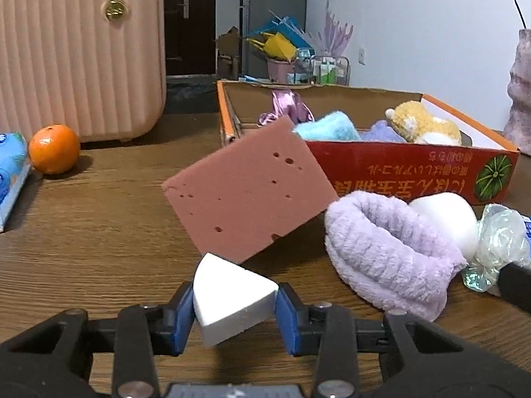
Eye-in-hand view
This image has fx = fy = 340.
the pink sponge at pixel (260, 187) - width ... 2.7 inches
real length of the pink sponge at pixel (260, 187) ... 3.9 inches
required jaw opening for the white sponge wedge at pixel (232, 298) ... 1.2 inches
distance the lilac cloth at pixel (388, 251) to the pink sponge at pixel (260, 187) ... 3.6 inches
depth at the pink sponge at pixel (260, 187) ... 8.8 inches
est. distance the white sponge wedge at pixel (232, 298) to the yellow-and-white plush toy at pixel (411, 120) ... 14.7 inches
